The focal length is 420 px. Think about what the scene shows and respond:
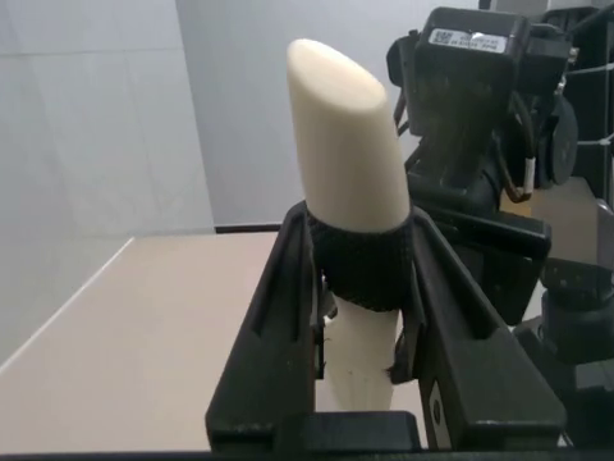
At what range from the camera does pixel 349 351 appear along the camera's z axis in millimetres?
115

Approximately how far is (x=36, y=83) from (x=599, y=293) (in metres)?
0.83

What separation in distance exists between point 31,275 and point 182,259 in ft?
0.80

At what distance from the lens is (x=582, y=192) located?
15.09 inches

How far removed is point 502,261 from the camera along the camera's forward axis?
0.20 meters

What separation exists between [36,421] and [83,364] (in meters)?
0.09

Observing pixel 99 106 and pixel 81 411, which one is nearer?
pixel 81 411

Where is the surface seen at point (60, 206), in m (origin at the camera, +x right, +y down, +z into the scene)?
(-0.421, -0.040, 0.734)

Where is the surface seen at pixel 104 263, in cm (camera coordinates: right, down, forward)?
(-39.2, 6.4, 82.6)

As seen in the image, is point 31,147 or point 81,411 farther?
point 31,147

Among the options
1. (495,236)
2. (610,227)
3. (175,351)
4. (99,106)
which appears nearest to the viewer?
(495,236)

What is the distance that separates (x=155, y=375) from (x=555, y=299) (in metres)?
0.48

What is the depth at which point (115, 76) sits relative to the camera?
0.90 metres

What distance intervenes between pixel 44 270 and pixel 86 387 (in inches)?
9.89

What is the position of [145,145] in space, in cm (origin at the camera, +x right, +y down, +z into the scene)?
(-39.0, -20.5, 103.1)

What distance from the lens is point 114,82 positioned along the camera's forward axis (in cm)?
89.5

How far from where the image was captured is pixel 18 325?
619 mm

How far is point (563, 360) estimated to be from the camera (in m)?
0.44

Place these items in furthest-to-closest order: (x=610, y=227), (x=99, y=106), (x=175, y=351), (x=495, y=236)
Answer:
(x=99, y=106), (x=175, y=351), (x=610, y=227), (x=495, y=236)

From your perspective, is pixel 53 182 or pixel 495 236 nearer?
pixel 495 236

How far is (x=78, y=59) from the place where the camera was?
2.554 feet

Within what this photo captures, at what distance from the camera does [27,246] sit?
25.67 inches

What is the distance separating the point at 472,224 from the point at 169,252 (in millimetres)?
733
